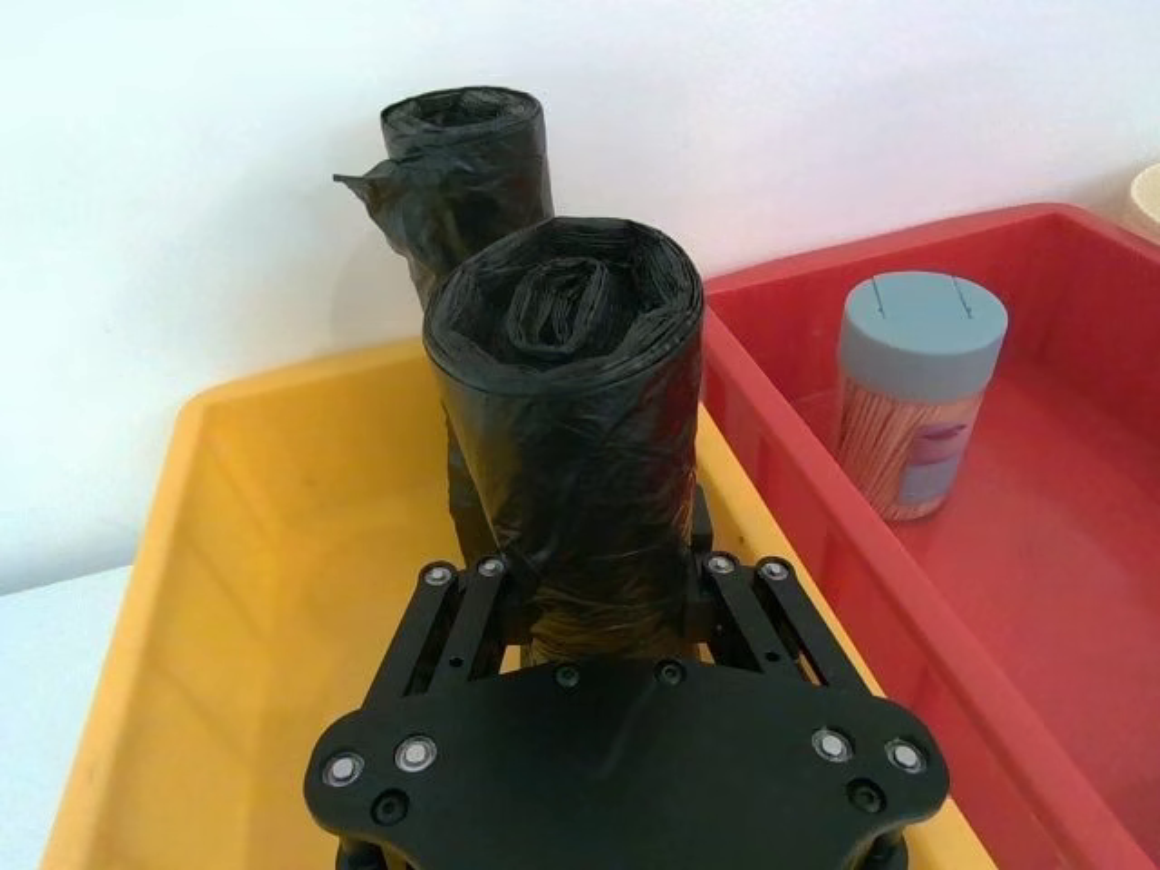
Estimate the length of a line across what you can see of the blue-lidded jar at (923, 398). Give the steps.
True size ≈ 4.5 cm
Edge pixels: (841, 374), (976, 414)
Size in the image = √((976 - 841)² + (414 - 374)²) = 141 px
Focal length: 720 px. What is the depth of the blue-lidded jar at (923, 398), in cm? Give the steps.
Depth = focal length · true size / size in the image = 720 · 4.5 / 141 = 23.0 cm
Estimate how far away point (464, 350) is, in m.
0.111
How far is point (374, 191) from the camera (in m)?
0.185
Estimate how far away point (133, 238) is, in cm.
22.9
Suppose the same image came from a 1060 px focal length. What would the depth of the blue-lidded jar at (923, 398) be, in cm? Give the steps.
Depth = focal length · true size / size in the image = 1060 · 4.5 / 141 = 33.8 cm
